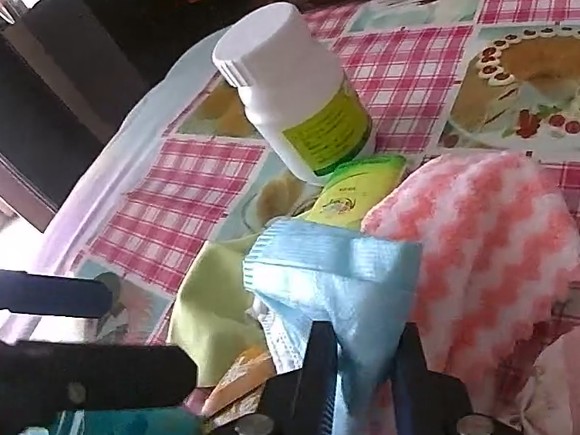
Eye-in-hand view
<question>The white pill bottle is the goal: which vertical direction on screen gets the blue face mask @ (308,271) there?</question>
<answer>Up</answer>
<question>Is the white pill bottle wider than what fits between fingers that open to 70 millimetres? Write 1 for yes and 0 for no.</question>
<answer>0</answer>
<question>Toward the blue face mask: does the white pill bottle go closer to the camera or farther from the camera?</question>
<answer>Closer</answer>
